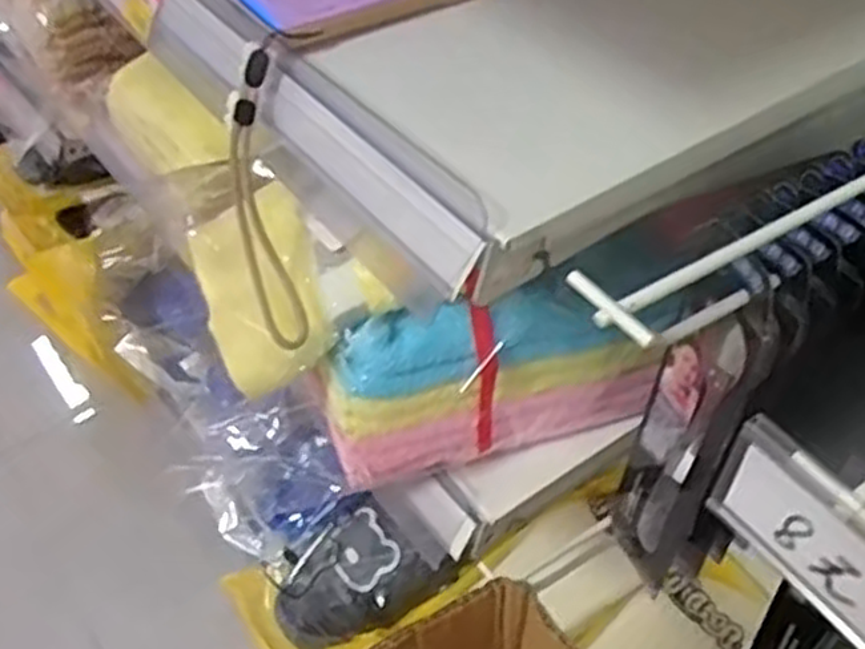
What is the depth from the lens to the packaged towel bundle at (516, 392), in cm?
52.5
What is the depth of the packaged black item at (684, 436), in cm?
45.6
